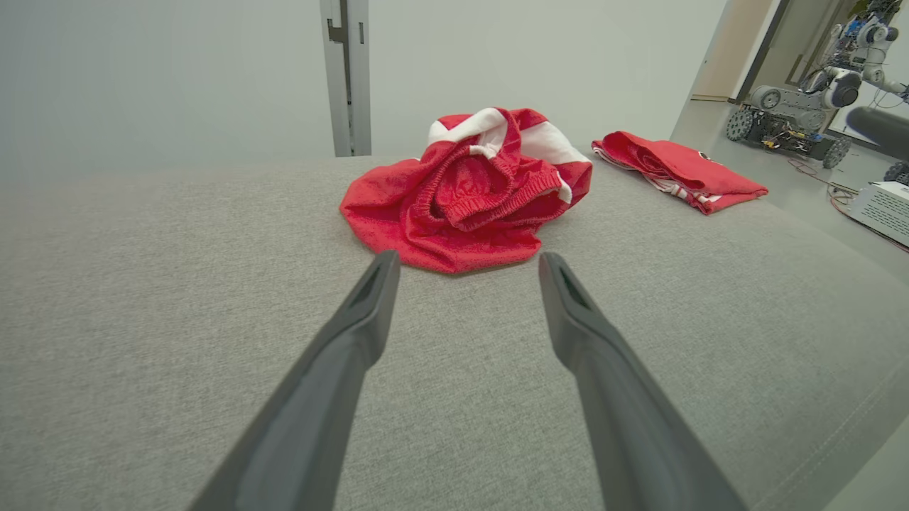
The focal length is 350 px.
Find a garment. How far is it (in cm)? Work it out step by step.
Pixel: (677, 167)
Edge pixels: (610, 133), (739, 202)
Size in pixels = √((739 - 610)² + (202 - 133)²) = 146 px
Actual size ≈ 19.1 cm
Distance from the camera = focal length × actual size / size in pixels = 350 × 19.1 / 146 = 45.8 cm
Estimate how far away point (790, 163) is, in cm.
206.5
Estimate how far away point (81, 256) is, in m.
0.238
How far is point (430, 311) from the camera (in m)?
0.232
